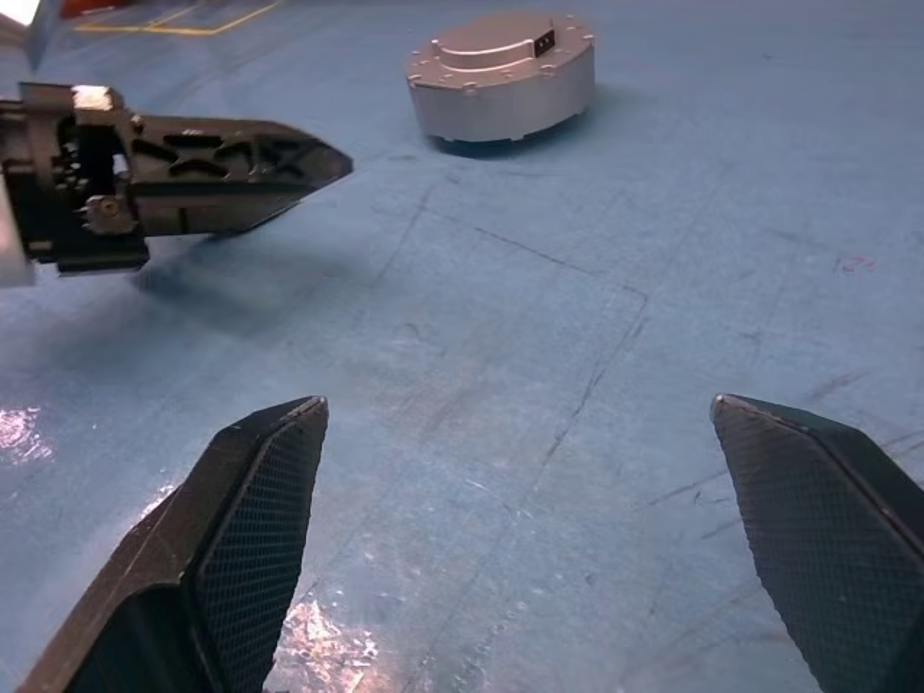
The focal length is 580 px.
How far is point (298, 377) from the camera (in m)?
0.19
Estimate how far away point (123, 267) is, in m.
0.21
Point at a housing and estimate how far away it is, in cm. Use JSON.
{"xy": [504, 75], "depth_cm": 26.0}
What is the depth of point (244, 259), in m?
0.25
